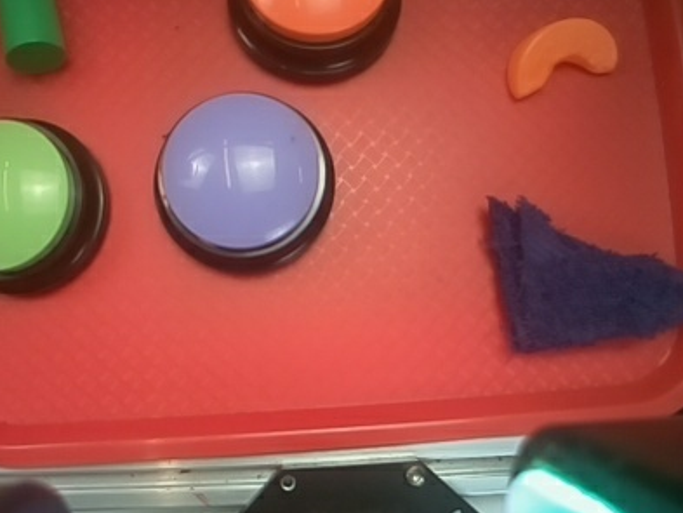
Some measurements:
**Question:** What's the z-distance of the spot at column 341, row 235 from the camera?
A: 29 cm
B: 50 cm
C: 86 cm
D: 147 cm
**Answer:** A: 29 cm

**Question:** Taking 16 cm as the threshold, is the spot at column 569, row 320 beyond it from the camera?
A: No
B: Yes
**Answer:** B: Yes

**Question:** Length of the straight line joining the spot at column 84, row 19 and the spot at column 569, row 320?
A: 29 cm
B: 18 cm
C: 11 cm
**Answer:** A: 29 cm

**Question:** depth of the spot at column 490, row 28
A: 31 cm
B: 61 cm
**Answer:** A: 31 cm

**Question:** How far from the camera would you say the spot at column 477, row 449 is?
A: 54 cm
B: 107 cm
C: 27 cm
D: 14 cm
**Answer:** C: 27 cm

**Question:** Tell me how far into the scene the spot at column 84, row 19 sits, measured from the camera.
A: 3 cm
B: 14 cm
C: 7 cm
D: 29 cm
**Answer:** D: 29 cm

